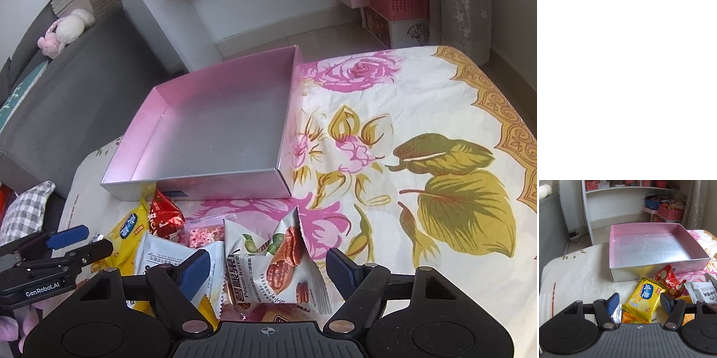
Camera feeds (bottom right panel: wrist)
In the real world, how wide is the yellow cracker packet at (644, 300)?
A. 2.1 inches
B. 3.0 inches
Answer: A
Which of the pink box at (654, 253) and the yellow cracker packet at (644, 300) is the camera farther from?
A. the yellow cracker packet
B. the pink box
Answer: B
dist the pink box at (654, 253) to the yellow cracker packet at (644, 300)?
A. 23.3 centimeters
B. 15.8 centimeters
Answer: B
